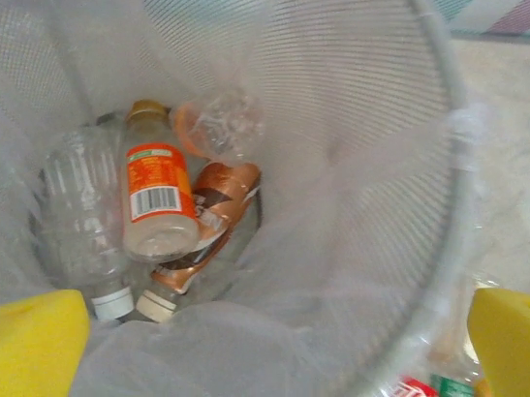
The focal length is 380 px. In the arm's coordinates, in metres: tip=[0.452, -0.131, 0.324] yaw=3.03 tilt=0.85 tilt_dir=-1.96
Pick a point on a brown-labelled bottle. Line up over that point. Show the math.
Brown-labelled bottle: at (212, 208)
Going straight down, the gripper lands at: (183, 307)
Gap right in the image ≈ 0.019 m
Gap up in the image ≈ 0.088 m
Image right, in the arm's axes = (cos(yaw), sin(yaw)) = (cos(3.03), sin(3.03)) = (-0.994, 0.111)
Image up, in the arm's axes = (-sin(yaw), cos(yaw)) = (-0.111, -0.994)
Move = gap right × image right + gap up × image up = 0.019 × (-0.994, 0.111) + 0.088 × (-0.111, -0.994) = (-0.029, -0.085) m
New position = tip + move = (0.452, -0.131) + (-0.029, -0.085) = (0.423, -0.216) m
Distance to move = √((-0.029)² + (-0.085)²) = 0.090 m
Already lined up (within 0.02 m)? 0.090 ≥ 0.02, so no
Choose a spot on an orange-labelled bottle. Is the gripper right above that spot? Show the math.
Orange-labelled bottle: at (154, 189)
Going straight down, the gripper lands at: (183, 307)
Gap right in the image ≈ -0.034 m
Gap up in the image ≈ 0.091 m
Image right, in the arm's axes = (cos(yaw), sin(yaw)) = (cos(3.03), sin(3.03)) = (-0.994, 0.111)
Image up, in the arm's axes = (-sin(yaw), cos(yaw)) = (-0.111, -0.994)
Move = gap right × image right + gap up × image up = -0.034 × (-0.994, 0.111) + 0.091 × (-0.111, -0.994) = (0.024, -0.094) m
New position = tip + move = (0.452, -0.131) + (0.024, -0.094) = (0.476, -0.225) m
Distance to move = √(0.024² + (-0.094)²) = 0.097 m
Lined up (within 0.02 m)? 0.097 ≥ 0.02, so no
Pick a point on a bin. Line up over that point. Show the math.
Bin: at (445, 126)
Going straight down, the gripper lands at: (183, 307)
Gap right in the image ≈ 0.083 m
Gap up in the image ≈ 0.072 m
Image right, in the arm's axes = (cos(yaw), sin(yaw)) = (cos(3.03), sin(3.03)) = (-0.994, 0.111)
Image up, in the arm's axes = (-sin(yaw), cos(yaw)) = (-0.111, -0.994)
Move = gap right × image right + gap up × image up = 0.083 × (-0.994, 0.111) + 0.072 × (-0.111, -0.994) = (-0.090, -0.062) m
New position = tip + move = (0.452, -0.131) + (-0.090, -0.062) = (0.362, -0.193) m
Distance to move = √((-0.090)² + (-0.062)²) = 0.109 m
Already lined up (within 0.02 m)? 0.109 ≥ 0.02, so no
